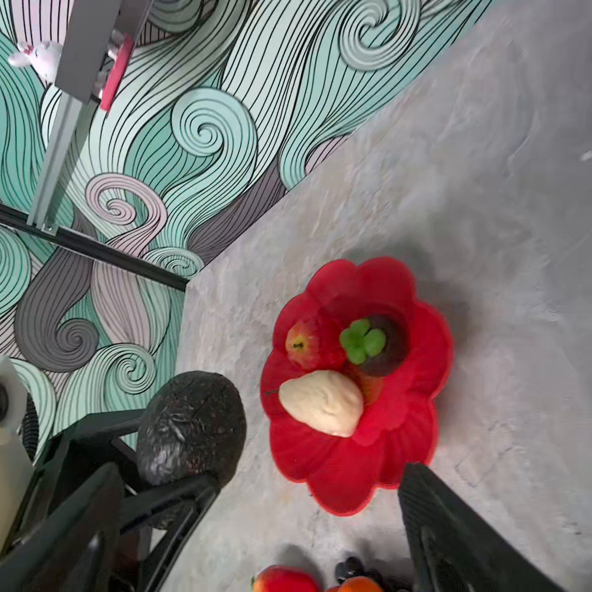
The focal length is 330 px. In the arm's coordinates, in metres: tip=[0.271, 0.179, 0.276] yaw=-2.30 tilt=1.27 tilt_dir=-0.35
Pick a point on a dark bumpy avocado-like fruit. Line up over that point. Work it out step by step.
Dark bumpy avocado-like fruit: pixel (190, 426)
Going straight down, the gripper lands at: (546, 518)
Offset right in the image ≈ -0.070 m
Offset up in the image ≈ 0.032 m
Image right, in the arm's axes = (cos(yaw), sin(yaw)) = (cos(-2.30), sin(-2.30)) = (-0.666, -0.746)
Image up, in the arm's axes = (-sin(yaw), cos(yaw)) = (0.746, -0.666)
Move = offset right * image right + offset up * image up = -0.070 * (-0.666, -0.746) + 0.032 * (0.746, -0.666) = (0.070, 0.031) m
Goal = tip + move = (0.271, 0.179) + (0.070, 0.031) = (0.341, 0.210) m
Length of the move = sqrt(0.070^2 + 0.031^2) = 0.077 m
Lined up before the move (within 0.02 m)? 0.077 >= 0.02, so no
